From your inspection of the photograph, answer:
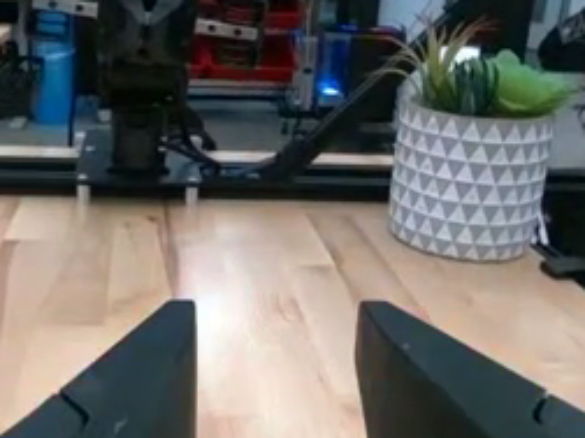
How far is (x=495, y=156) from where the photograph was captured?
24.84 inches

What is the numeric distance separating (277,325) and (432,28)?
367mm

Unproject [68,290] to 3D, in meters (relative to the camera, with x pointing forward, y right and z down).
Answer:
(0.540, -0.166, 0.053)

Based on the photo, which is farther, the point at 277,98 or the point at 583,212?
the point at 277,98

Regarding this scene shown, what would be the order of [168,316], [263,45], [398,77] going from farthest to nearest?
1. [263,45]
2. [398,77]
3. [168,316]

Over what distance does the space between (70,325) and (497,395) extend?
17.80 inches

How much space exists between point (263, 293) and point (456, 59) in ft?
0.90

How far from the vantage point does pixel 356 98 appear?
0.76 m

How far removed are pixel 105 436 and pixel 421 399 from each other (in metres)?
0.03

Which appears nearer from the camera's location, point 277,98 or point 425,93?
point 425,93

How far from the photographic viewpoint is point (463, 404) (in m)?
0.07

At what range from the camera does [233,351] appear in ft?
1.58

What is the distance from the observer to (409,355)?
8.6 centimetres

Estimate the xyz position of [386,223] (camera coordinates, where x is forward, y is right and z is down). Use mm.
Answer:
(742, 88, 4)

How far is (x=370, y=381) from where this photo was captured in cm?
9.9

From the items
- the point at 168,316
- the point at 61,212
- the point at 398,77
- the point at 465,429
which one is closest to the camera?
the point at 465,429

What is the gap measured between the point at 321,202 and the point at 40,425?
0.71m

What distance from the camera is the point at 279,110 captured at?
4782 millimetres

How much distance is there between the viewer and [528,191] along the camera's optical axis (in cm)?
65.6

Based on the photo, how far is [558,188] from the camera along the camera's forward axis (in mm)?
825

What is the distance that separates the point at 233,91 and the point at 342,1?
2.935 feet

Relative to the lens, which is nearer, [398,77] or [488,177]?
[488,177]

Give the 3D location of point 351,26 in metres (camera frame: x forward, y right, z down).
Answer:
(4.405, 0.330, -1.119)
